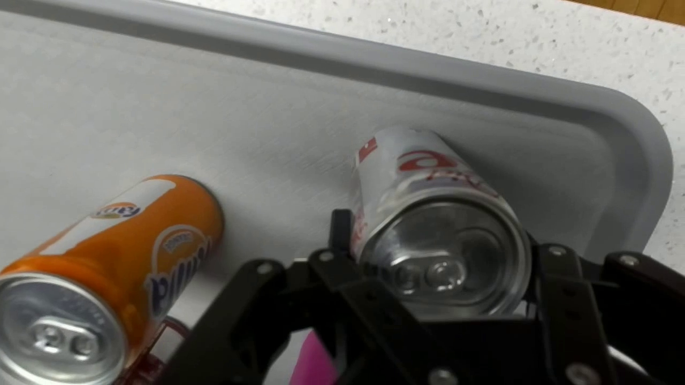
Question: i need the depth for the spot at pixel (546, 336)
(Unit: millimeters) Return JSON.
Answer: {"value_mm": 80}

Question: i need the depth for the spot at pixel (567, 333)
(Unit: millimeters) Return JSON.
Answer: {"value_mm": 79}

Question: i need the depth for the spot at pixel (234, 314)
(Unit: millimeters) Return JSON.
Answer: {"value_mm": 97}

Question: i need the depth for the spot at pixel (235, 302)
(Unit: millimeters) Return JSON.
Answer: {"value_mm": 101}

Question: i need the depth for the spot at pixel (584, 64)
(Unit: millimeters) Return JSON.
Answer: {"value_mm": 201}

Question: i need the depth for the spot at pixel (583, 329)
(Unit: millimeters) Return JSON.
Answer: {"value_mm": 80}

